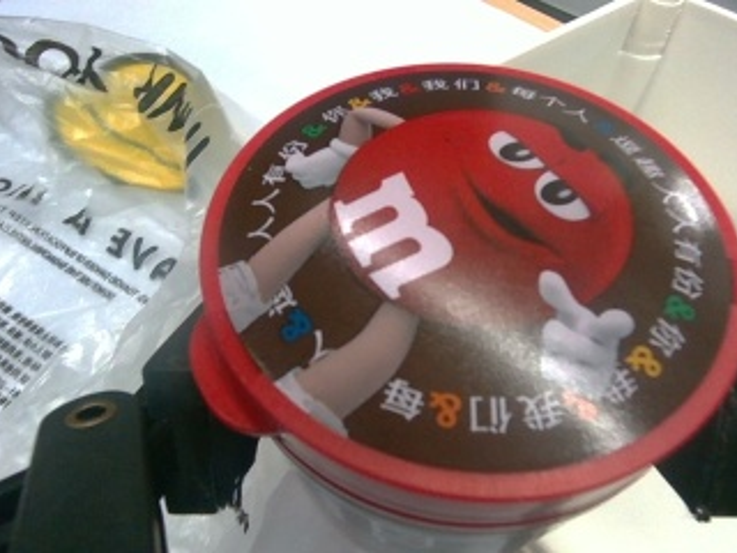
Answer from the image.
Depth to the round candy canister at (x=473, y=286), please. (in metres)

0.063 metres.

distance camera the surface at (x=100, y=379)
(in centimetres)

15.1 centimetres.

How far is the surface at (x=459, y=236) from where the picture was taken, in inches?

2.7 inches.

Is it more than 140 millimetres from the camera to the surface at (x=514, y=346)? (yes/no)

No.

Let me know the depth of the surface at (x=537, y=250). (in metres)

0.066 metres.

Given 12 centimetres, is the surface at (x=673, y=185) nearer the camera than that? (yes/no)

Yes.

